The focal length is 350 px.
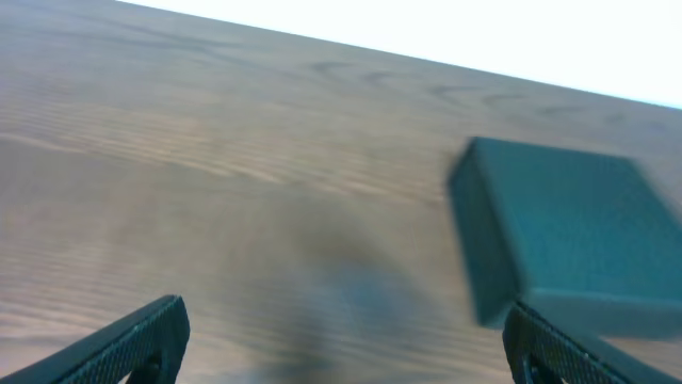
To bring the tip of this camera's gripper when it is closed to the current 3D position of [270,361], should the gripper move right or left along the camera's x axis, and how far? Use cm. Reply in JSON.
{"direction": "left", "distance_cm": 5.9}

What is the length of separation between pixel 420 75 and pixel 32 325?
1.903 feet

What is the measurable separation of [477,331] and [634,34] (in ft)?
2.003

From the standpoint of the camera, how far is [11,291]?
278 mm

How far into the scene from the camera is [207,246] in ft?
1.084

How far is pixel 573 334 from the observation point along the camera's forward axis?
2.78 inches

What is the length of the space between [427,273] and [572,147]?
14.10 inches

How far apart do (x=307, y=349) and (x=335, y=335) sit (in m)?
0.026

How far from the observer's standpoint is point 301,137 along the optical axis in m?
0.447

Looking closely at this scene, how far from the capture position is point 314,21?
1.968 feet

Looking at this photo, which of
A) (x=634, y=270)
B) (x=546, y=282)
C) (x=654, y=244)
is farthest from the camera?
(x=654, y=244)

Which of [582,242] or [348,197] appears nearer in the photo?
[582,242]

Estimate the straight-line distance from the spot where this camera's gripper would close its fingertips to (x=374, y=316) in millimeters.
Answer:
236

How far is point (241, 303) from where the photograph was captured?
0.303 meters

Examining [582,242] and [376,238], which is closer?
[582,242]

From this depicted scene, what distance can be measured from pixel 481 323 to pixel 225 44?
532 mm

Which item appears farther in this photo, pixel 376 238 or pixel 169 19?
pixel 169 19

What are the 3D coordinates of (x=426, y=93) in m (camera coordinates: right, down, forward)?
(0.134, -0.161, 0.559)

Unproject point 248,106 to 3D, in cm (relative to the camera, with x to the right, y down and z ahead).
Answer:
(-12.9, -11.7, 46.7)

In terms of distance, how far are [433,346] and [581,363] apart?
0.265 m

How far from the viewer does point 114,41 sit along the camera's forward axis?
509mm

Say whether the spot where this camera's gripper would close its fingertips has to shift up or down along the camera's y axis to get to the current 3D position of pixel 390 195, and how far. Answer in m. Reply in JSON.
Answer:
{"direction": "up", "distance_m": 0.030}

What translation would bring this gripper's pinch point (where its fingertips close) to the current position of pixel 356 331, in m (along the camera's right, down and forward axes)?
(0.012, 0.088, 0.209)

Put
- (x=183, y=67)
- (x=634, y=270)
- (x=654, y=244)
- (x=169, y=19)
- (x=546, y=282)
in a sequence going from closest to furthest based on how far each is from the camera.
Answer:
(x=546, y=282) → (x=634, y=270) → (x=654, y=244) → (x=183, y=67) → (x=169, y=19)

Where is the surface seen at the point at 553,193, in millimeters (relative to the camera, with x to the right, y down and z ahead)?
(201, 1, 330)

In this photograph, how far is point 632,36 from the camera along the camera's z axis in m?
0.593

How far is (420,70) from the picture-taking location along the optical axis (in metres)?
0.598
